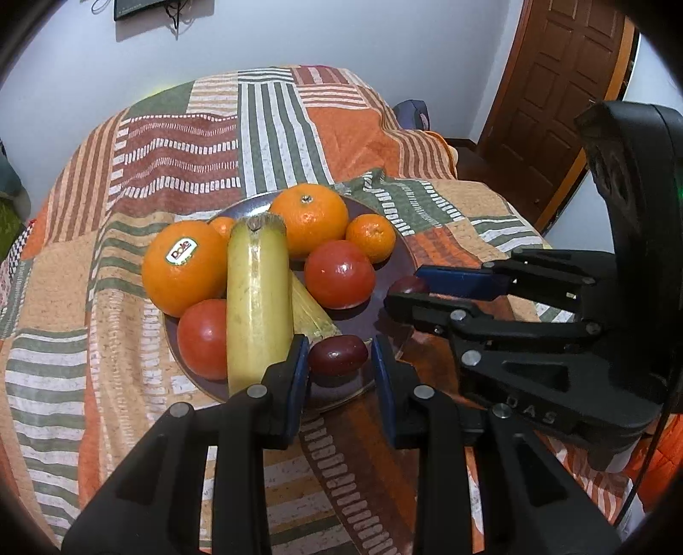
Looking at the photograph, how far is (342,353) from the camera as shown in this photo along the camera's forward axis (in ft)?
0.36

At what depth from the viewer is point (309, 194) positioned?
184 millimetres

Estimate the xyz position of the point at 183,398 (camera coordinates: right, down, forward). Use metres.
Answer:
(-0.103, 0.080, 0.134)

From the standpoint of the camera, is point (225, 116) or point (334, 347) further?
point (225, 116)

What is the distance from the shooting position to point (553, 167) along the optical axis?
122.6 centimetres

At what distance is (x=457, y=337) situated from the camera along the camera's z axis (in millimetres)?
97

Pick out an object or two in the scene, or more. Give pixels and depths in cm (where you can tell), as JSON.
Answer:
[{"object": "wooden door", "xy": [555, 94]}, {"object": "dark plate", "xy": [404, 261], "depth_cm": 19.3}]

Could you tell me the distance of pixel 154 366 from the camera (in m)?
0.14

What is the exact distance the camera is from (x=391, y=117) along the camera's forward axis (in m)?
0.46

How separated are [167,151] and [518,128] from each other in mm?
2068

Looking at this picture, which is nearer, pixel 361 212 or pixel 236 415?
pixel 236 415

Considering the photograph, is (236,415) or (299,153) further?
(299,153)

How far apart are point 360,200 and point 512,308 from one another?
0.17 metres

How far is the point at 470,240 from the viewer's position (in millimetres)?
239

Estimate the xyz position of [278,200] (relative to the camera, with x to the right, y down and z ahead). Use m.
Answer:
(-0.047, -0.055, 0.184)

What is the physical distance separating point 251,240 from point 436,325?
0.10 metres

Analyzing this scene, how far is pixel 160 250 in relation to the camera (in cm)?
13.2

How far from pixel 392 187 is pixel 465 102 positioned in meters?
1.88
